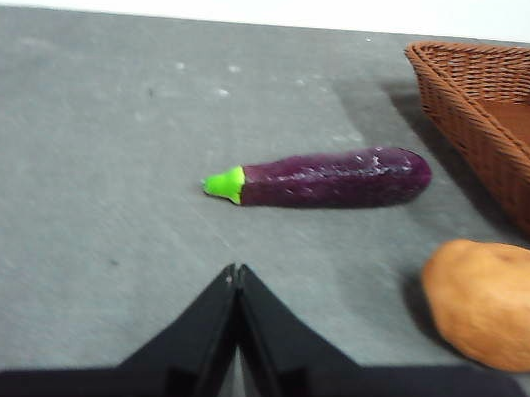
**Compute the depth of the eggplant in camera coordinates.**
0.32 m

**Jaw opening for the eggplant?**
0.04 m

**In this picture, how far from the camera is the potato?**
0.22 m

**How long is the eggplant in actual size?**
0.17 m

